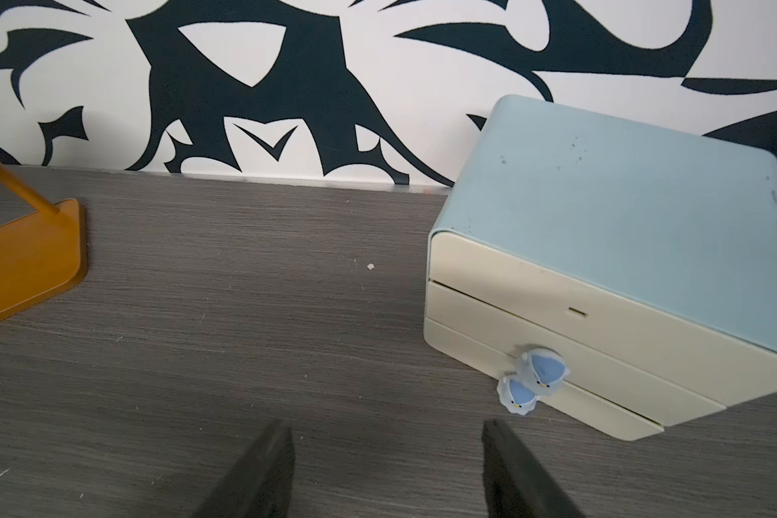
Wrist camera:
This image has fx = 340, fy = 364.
Q: How much do the fingers need to go left or right to get in line with the storage box at (x=611, y=252) in cm?
A: Probably 11.0 cm to the right.
Q: How much farther forward along the gripper's pointing direction is the storage box at (x=611, y=252) than the fingertips in cm?
A: That'd be 9.1 cm.
